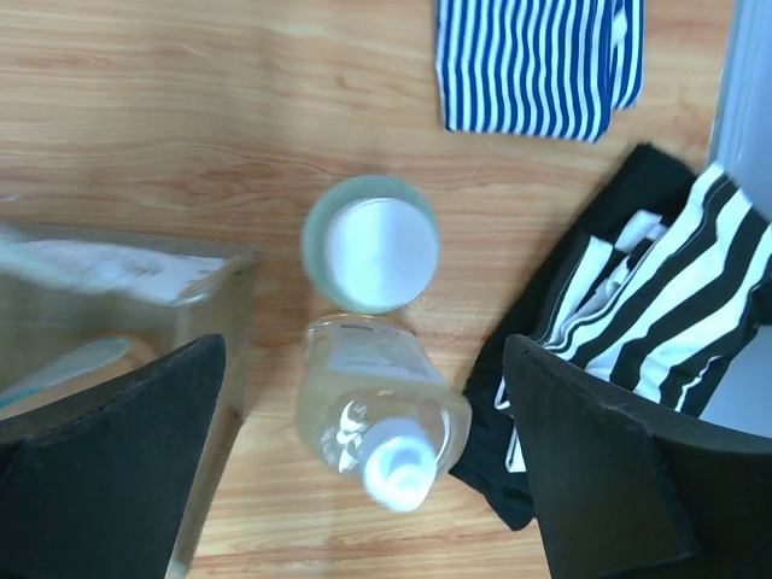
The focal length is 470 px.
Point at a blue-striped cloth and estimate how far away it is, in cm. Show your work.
Pixel: (526, 66)
Endpoints: (437, 70), (642, 70)
Span in the image = 642 - 437 = 205 px
Actual span ~ 15.0 cm
Depth = focal length * actual span / span in the image = 470 * 15.0 / 205 = 34.4 cm
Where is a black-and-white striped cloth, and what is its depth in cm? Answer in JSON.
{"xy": [649, 304], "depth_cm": 34.6}
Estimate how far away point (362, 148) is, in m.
0.341
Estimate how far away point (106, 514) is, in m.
0.087
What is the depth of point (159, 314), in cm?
34.1
